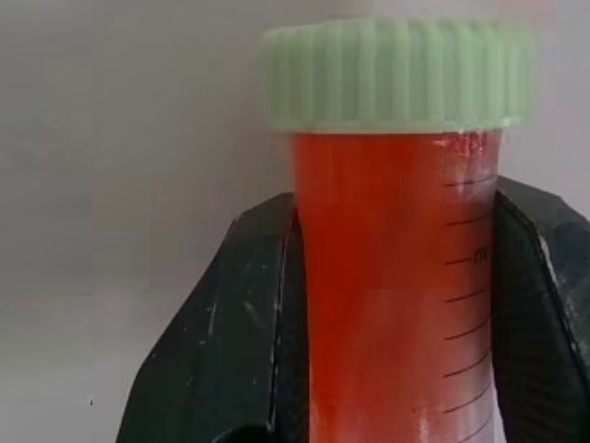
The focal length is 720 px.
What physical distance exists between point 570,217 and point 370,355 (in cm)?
2.9

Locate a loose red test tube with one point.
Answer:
(395, 326)

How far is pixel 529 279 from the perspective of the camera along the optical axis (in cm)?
7.6

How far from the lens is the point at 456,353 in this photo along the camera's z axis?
3.50 inches

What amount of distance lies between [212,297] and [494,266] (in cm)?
3.6

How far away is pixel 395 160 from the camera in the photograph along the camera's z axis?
0.081 m

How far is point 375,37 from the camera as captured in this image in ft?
0.257

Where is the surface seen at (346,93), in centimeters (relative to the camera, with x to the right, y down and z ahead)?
(0.6, -1.5, 8.1)

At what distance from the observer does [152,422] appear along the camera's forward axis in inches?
2.54

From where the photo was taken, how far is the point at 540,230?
7.9 cm

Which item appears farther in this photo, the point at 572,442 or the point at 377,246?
the point at 377,246

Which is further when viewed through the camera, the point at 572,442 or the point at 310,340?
the point at 310,340

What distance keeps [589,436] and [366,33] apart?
46 millimetres

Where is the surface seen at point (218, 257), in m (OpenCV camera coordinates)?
(-0.009, 0.004, 0.081)

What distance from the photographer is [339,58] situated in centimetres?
8.0

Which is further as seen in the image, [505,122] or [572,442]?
[505,122]

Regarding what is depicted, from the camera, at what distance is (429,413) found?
9.0cm
